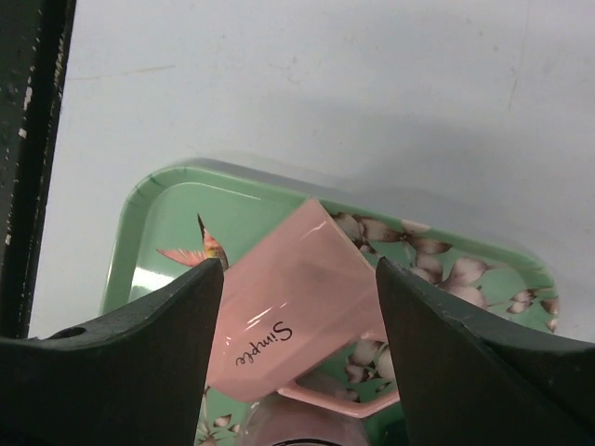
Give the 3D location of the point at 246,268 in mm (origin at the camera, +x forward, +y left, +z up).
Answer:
(187, 28, -23)

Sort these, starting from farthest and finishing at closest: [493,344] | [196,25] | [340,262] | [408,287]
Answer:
[196,25]
[340,262]
[408,287]
[493,344]

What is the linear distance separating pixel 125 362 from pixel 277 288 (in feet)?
0.371

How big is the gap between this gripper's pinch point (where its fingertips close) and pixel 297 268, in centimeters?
2.9

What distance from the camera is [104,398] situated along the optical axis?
0.063 m

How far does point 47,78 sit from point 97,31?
0.048m

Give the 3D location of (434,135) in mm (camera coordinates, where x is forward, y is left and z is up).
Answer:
(256, -94, 64)

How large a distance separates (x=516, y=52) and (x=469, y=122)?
0.189ft

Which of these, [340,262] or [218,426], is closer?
[340,262]

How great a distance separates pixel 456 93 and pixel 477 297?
147 mm

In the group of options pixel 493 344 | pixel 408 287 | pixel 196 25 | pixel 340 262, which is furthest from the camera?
pixel 196 25

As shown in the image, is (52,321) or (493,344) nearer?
(493,344)

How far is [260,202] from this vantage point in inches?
10.02

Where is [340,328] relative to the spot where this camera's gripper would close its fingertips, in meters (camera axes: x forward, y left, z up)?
(0.032, -0.021, -0.035)

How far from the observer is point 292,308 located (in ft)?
0.590

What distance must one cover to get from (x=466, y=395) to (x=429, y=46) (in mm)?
246

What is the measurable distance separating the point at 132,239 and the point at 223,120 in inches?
4.10

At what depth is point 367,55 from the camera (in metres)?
0.251

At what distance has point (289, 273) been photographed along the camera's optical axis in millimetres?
178

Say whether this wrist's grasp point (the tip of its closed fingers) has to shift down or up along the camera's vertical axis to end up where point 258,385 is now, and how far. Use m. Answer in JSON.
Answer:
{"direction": "down", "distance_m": 0.069}

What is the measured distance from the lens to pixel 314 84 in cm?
25.2

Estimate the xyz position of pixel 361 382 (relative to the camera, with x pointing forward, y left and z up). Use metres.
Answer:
(0.267, -0.044, -0.116)

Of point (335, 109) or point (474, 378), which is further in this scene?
point (335, 109)

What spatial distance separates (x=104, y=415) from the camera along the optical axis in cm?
6.5

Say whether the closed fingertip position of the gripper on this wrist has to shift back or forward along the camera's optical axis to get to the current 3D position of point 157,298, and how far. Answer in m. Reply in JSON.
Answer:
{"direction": "back", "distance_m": 0.050}

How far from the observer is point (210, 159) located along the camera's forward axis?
0.256m

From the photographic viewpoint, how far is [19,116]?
25.0 centimetres
